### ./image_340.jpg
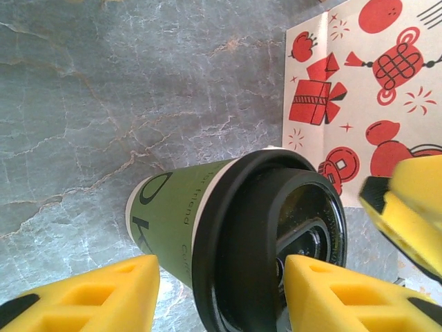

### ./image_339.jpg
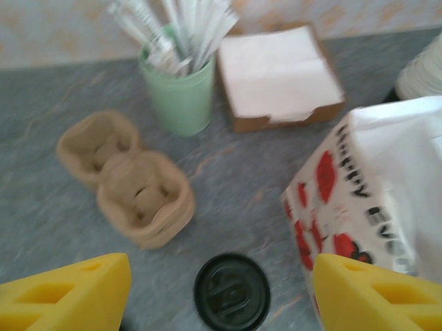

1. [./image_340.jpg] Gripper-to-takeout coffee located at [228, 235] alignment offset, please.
Shift 0.3 cm right and 0.7 cm up.
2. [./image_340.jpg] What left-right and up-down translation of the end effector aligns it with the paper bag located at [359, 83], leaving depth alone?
Jog 12.9 cm right and 3.2 cm up.
